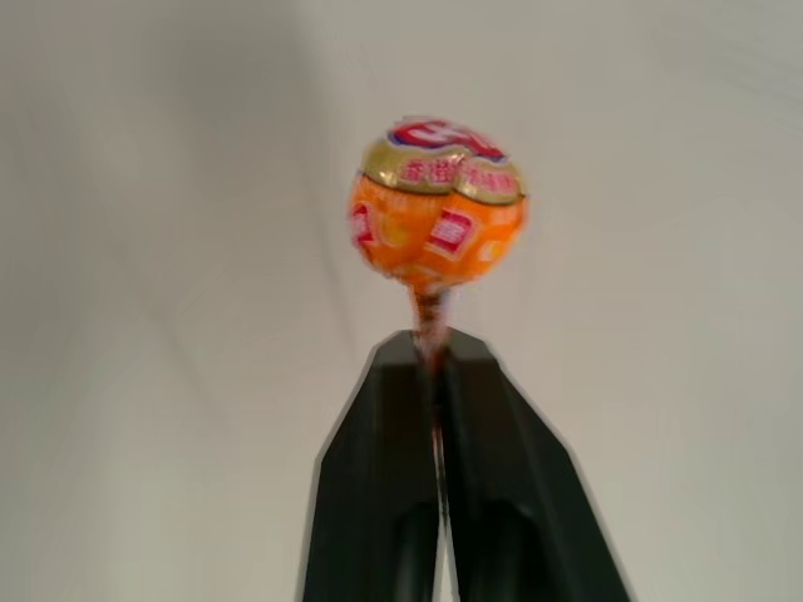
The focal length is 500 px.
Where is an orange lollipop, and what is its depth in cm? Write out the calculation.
Position in the image: (439, 197)
Edges: (355, 187), (487, 269)
Size in the image = √((487 - 355)² + (269 - 187)²) = 155 px
True size ≈ 2.6 cm
Distance from the camera = focal length × true size / size in the image = 500 × 2.6 / 155 = 8.4 cm
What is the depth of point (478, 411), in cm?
7.1
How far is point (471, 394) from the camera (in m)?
0.074
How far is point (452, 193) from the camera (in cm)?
7.7
